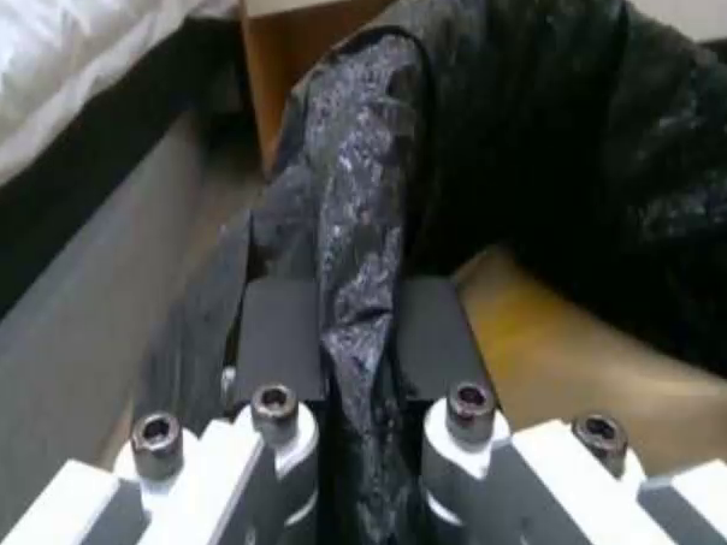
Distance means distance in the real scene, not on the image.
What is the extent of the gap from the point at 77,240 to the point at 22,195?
0.382 ft

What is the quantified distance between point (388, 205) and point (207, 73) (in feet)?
3.808

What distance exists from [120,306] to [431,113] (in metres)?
0.724

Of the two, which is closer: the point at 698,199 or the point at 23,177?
the point at 698,199

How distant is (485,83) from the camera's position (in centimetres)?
17.1

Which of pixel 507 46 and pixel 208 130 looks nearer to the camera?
pixel 507 46

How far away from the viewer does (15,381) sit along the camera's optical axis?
577mm

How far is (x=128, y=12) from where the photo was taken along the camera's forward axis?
74.6 cm

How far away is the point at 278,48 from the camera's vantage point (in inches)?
48.63

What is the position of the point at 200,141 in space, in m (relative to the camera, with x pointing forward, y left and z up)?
(1.236, 0.352, 0.212)

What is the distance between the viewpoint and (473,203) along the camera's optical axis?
0.636 ft

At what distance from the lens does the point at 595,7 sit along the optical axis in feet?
0.601

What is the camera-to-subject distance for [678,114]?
20.5 centimetres

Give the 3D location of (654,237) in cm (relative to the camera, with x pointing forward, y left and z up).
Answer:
(21.6, -9.8, 0.9)

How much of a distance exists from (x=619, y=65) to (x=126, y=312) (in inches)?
28.96

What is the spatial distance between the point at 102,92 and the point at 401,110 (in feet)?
2.468

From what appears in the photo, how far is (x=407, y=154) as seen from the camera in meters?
0.131

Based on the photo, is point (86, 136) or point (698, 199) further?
point (86, 136)

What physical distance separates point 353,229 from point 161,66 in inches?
37.16

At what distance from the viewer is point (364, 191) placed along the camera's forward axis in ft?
0.390

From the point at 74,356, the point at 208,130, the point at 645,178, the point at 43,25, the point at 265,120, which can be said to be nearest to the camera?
the point at 645,178

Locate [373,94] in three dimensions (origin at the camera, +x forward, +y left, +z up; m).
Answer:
(0.133, -0.002, 0.030)

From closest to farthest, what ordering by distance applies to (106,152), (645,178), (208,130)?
1. (645,178)
2. (106,152)
3. (208,130)
